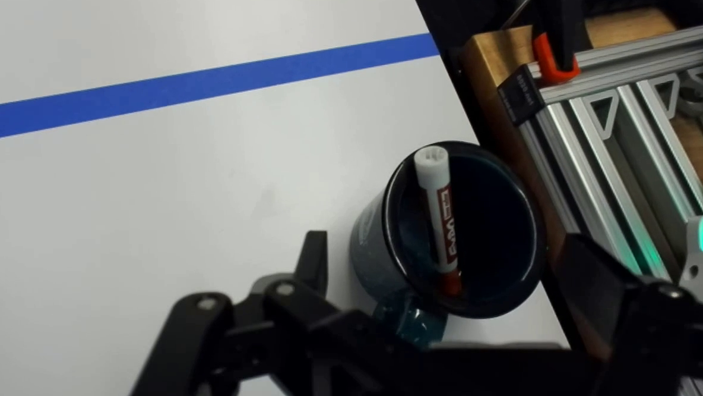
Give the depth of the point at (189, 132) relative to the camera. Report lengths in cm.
The point at (189, 132) sits about 31.6 cm away.
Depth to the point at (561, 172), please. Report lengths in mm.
The camera is 333 mm from the point at (561, 172).
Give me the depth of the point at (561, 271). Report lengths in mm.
It's 157 mm away.
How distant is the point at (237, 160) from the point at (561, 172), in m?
0.245 m
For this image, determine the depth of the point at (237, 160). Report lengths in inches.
Looks like 12.5 in.
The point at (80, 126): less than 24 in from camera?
yes
